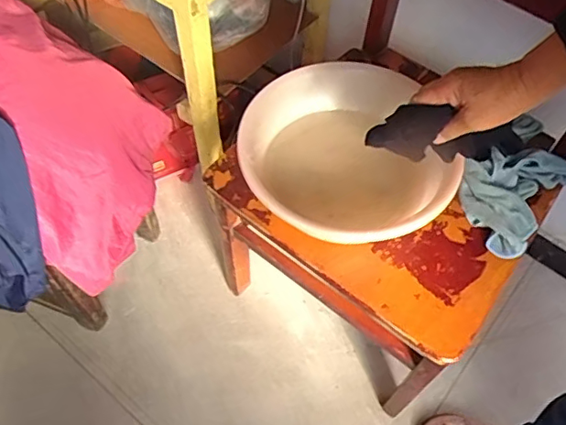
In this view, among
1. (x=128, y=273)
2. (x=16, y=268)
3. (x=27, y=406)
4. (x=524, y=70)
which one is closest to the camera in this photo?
(x=524, y=70)

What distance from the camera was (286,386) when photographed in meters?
1.009

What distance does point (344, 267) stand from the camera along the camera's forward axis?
69.5 centimetres

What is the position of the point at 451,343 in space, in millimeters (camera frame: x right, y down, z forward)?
(199, 156, 639)

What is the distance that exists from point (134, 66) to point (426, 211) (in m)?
0.993

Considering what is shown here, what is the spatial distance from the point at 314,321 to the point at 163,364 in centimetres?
30.1

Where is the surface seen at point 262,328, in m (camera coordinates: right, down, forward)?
(-0.041, 0.228, 1.062)

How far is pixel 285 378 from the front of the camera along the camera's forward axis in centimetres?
101.6

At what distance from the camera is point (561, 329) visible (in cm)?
109.4

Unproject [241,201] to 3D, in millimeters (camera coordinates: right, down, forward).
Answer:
(-58, -16, 749)

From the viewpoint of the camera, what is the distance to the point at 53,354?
40.89 inches

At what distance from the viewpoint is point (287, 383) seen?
1.012 meters

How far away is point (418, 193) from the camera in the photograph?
73.1cm

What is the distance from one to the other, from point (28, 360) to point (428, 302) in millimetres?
775

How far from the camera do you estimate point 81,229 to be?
69.0 cm

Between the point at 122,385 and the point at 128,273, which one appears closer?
the point at 122,385

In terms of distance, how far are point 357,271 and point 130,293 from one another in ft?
1.925

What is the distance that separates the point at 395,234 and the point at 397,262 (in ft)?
0.294

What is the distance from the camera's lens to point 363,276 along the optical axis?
27.10 inches

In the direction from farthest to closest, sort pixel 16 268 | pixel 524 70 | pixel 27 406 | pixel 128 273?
1. pixel 128 273
2. pixel 27 406
3. pixel 16 268
4. pixel 524 70

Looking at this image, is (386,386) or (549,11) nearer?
(549,11)

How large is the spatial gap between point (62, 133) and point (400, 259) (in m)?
0.458

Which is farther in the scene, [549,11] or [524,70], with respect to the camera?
[549,11]
